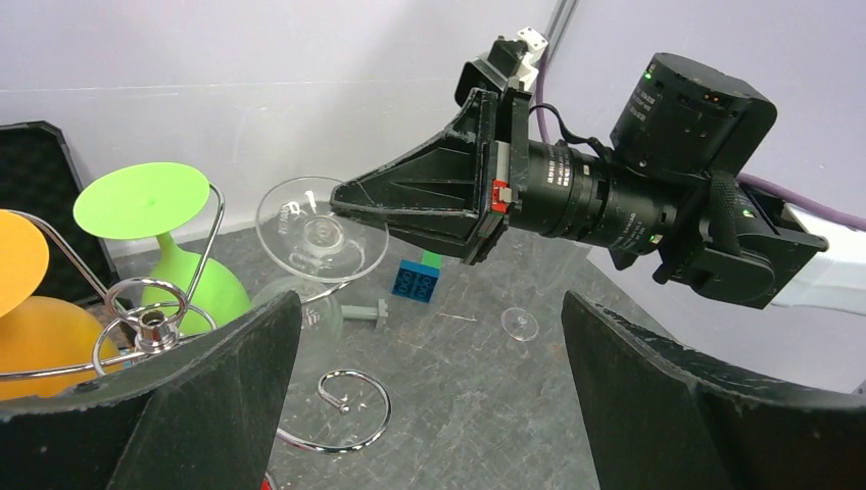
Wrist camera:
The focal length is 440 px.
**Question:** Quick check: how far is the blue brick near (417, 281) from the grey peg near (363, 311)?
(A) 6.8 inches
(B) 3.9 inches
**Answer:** (B) 3.9 inches

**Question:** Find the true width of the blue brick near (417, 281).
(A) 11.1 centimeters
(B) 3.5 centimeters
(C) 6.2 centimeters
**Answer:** (C) 6.2 centimeters

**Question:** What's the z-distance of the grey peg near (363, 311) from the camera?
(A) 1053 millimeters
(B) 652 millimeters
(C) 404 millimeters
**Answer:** (B) 652 millimeters

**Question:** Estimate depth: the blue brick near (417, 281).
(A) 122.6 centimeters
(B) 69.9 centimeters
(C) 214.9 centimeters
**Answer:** (B) 69.9 centimeters

